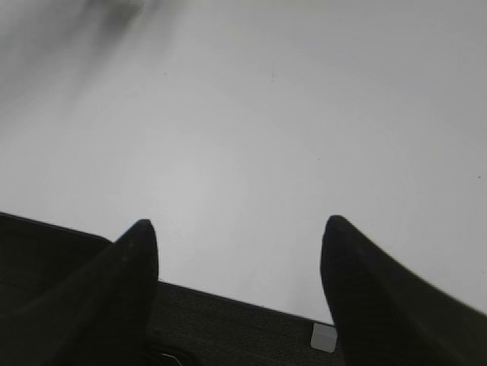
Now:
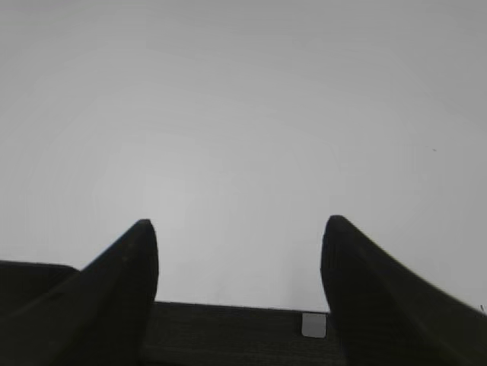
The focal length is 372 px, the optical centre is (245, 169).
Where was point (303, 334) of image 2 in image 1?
[312, 345]
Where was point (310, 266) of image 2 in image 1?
hidden
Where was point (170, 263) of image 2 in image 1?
[192, 250]
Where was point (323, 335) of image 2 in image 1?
[332, 351]
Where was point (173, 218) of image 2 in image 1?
[201, 206]
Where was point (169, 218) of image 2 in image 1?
[197, 206]
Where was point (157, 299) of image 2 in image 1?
[174, 283]
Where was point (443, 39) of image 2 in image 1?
out of view
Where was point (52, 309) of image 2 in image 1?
on the gripper
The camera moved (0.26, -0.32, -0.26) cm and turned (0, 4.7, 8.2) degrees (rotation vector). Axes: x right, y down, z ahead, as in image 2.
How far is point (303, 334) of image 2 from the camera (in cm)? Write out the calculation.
Same point in image 1: (312, 345)
Lens distortion: small
Corrected for the turn = (312, 345) rotated by (0, -4.7, -8.2) degrees = (305, 334)
Shift in x = 305 − 303 = 2 px, too small to triangulate
Estimated depth ≈ 89.2 cm
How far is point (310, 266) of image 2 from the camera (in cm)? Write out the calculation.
Same point in image 1: hidden, so can't triangulate
Estimated depth ≈ 31.2 cm
